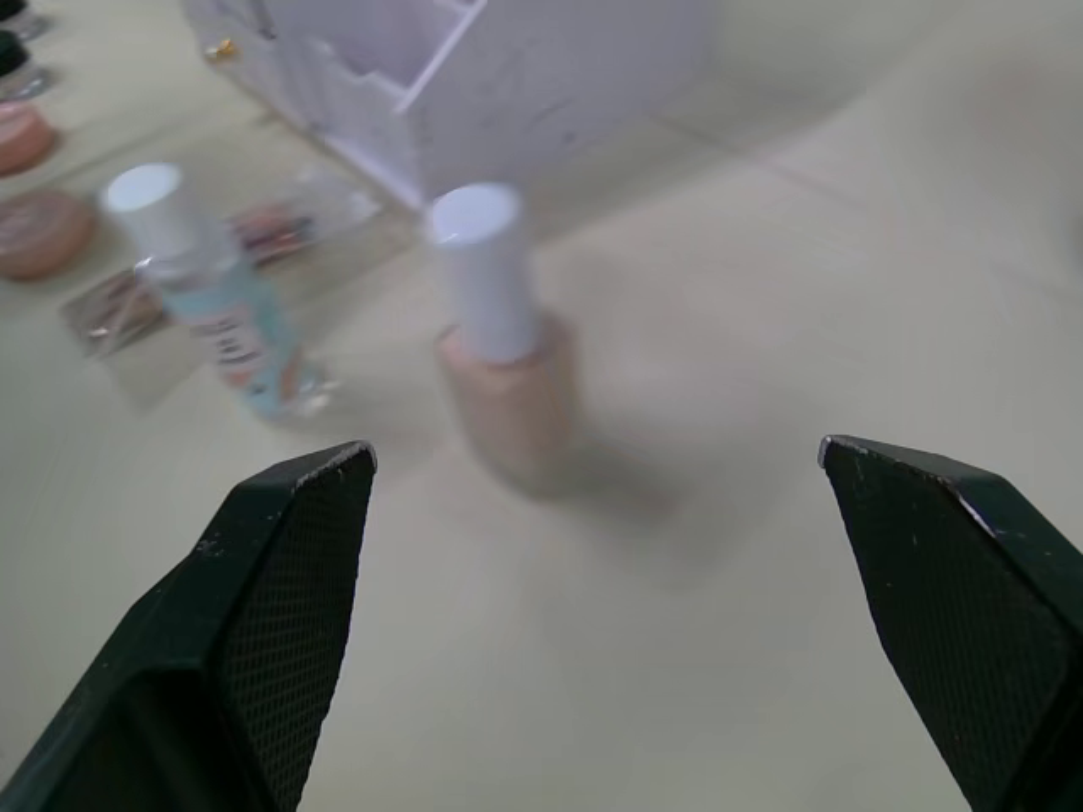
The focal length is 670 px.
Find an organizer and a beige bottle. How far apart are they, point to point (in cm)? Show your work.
Organizer: at (442, 93), depth ≈ 27.3 cm
Beige bottle: at (505, 356), depth ≈ 17.9 cm
Difference in the image plane ≈ 11.9 cm
Depth difference = 27.3 - 17.9 = 9.4 cm
Straight-line distance = √(difference in the image plane² + depth difference²) = √(11.9² + 9.4²) = 15.2 cm
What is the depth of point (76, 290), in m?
0.323
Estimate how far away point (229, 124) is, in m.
0.405
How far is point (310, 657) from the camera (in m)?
0.073
